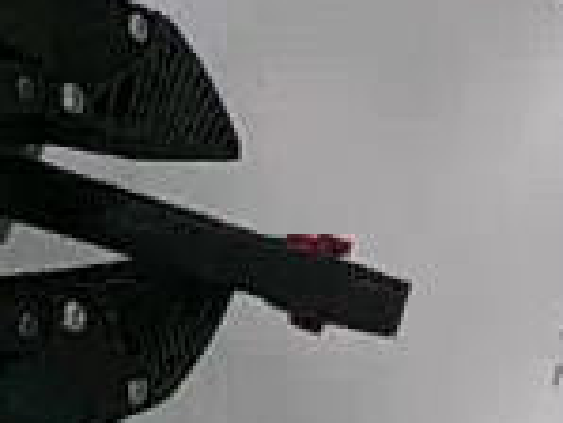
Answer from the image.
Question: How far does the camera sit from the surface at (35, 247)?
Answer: 41 centimetres

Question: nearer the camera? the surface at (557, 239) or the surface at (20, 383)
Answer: the surface at (20, 383)

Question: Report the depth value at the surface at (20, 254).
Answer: 41 centimetres

